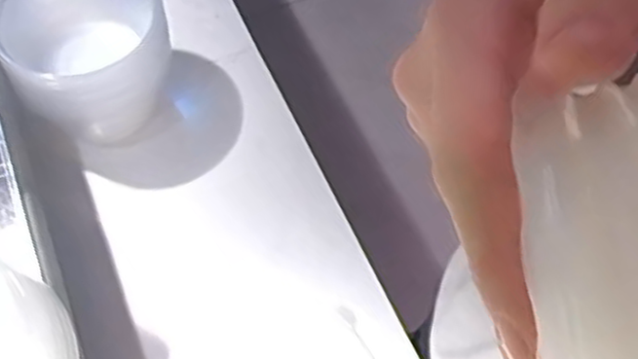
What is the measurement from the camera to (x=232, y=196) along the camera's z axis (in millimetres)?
538

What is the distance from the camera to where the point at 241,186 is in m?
0.54

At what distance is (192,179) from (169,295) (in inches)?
3.76

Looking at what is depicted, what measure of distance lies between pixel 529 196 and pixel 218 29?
0.51 m

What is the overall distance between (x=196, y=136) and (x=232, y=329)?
0.525 ft

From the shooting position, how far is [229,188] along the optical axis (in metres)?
0.54

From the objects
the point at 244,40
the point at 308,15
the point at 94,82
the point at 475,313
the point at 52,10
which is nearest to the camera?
the point at 475,313

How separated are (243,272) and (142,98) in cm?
14.1

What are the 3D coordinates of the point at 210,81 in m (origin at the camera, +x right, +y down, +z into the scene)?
(-0.088, -0.080, 0.584)

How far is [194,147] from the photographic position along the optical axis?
558 millimetres

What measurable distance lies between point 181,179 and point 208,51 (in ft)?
0.39

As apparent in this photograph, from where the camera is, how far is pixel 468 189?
0.494 feet

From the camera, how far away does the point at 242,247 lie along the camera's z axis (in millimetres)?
510

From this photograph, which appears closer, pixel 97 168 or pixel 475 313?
pixel 475 313

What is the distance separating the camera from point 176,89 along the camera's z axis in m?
0.57

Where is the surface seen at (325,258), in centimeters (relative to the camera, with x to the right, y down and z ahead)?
(0.5, 5.5, 50.9)

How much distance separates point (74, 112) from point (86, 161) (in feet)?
0.24

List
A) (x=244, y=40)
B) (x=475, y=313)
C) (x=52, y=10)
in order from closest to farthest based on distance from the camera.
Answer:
(x=475, y=313)
(x=52, y=10)
(x=244, y=40)

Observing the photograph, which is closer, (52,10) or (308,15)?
(52,10)

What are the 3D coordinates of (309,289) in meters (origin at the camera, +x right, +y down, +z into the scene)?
(-0.007, 0.075, 0.497)

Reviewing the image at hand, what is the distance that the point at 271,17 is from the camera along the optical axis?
5.168 ft

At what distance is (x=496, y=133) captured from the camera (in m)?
0.15

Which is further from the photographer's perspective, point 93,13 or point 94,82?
point 93,13
